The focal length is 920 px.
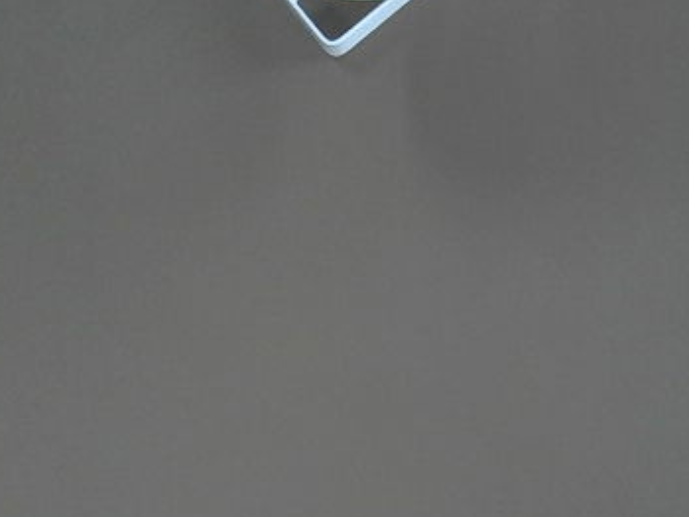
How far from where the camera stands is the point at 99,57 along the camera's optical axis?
0.367 m

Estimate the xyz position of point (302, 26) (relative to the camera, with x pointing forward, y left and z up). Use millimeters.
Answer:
(360, 16, 88)

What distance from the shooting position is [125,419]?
0.354 metres

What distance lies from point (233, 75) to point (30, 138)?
8.2 centimetres

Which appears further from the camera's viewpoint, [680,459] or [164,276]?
[164,276]

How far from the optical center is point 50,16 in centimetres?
37.0

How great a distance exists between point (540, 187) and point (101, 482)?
20.2cm

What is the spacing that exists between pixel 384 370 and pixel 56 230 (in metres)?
0.137

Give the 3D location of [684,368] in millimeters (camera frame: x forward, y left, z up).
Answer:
(335, -128, -41)

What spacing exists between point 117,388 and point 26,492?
0.053 metres

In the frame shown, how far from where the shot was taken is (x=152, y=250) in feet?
1.175

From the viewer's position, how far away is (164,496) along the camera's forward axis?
1.147 ft

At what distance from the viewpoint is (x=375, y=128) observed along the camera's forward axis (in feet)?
1.160

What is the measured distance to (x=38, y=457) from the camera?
0.356 m

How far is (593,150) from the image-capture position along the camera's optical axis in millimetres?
345

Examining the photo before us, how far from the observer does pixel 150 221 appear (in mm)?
359

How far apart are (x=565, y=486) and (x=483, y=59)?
165 millimetres

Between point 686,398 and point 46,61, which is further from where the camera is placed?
point 46,61

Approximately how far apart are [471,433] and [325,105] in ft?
0.449

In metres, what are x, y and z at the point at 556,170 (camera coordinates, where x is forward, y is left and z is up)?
(0.346, -0.080, 0.034)
